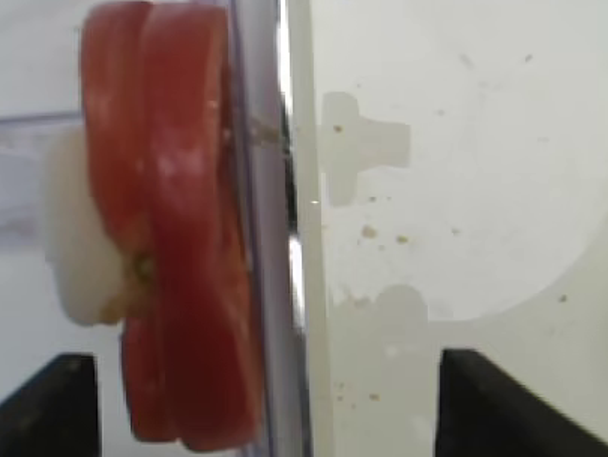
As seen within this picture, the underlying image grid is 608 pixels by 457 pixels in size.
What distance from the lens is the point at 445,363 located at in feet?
0.376

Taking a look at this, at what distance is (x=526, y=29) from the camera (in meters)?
0.190

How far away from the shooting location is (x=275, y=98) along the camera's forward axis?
0.621ft

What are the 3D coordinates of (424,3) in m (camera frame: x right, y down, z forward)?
(0.030, -0.056, 0.185)

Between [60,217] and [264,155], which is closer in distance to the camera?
[60,217]

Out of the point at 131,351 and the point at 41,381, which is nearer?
the point at 41,381

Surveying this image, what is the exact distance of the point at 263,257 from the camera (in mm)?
201

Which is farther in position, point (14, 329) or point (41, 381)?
point (14, 329)

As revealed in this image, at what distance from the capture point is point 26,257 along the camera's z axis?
0.196 meters

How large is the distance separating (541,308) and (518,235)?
0.024m

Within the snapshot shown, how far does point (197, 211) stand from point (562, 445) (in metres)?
0.068

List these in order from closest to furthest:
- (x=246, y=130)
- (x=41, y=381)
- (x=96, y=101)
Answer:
(x=41, y=381)
(x=96, y=101)
(x=246, y=130)

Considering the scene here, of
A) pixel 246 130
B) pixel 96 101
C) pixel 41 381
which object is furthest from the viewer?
pixel 246 130

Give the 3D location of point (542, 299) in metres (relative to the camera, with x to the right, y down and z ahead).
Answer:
(0.067, 0.020, 0.213)

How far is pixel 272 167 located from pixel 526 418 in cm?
11.4

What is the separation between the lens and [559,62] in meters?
0.193

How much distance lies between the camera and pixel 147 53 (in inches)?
5.03

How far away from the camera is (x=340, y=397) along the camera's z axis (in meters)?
0.216

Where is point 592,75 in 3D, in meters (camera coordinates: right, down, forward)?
(0.074, -0.039, 0.195)

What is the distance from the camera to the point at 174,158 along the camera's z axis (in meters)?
0.124

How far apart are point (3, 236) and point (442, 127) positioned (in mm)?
120

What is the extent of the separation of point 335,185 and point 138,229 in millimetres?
74
